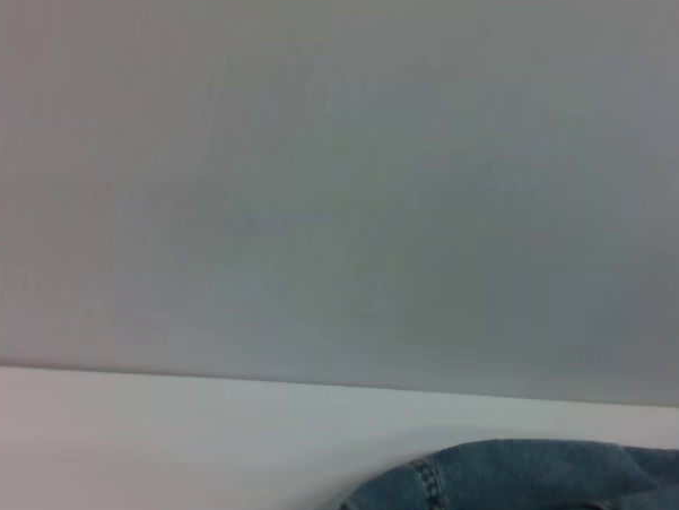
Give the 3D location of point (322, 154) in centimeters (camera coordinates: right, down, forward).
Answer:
(-0.6, -3.7, 25.4)

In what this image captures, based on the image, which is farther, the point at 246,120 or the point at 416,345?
the point at 416,345

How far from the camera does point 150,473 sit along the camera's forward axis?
27.6 centimetres

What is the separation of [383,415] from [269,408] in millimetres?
62

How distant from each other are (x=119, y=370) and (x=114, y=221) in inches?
3.30

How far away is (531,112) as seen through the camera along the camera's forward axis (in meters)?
0.261

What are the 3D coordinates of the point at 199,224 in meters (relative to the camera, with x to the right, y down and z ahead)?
(-0.054, -0.012, 0.265)

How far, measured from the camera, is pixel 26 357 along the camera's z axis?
292mm

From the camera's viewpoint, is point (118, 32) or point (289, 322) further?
point (289, 322)

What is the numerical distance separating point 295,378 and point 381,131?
142mm

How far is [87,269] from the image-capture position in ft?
0.885

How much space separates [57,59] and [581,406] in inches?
13.50

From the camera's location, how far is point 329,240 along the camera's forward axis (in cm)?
28.4

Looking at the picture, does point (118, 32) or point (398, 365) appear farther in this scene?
point (398, 365)

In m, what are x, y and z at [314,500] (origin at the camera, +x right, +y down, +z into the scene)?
(-0.011, 0.106, 0.299)

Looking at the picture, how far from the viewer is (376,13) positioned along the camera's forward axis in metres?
0.220

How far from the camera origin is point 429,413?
0.363m

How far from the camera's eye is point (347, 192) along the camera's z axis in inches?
10.60

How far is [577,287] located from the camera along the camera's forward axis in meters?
0.340

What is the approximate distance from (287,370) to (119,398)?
0.262 ft

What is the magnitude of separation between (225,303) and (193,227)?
45 millimetres
